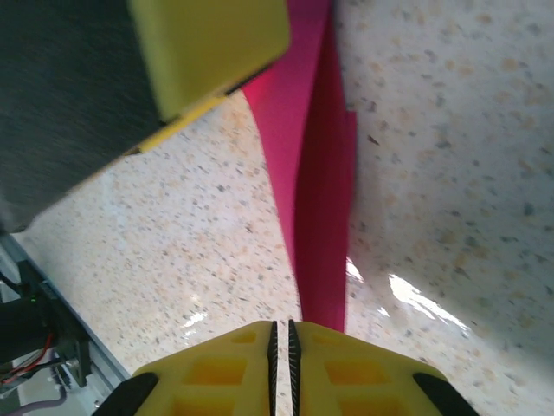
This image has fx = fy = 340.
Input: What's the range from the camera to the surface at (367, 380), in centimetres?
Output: 6.9 centimeters
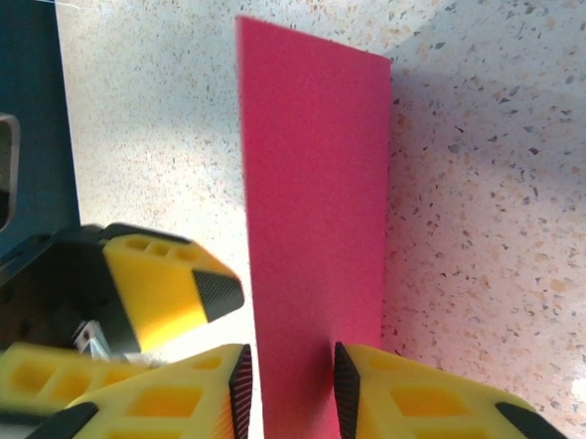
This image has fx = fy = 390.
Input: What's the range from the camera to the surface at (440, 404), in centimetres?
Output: 6.7 centimeters
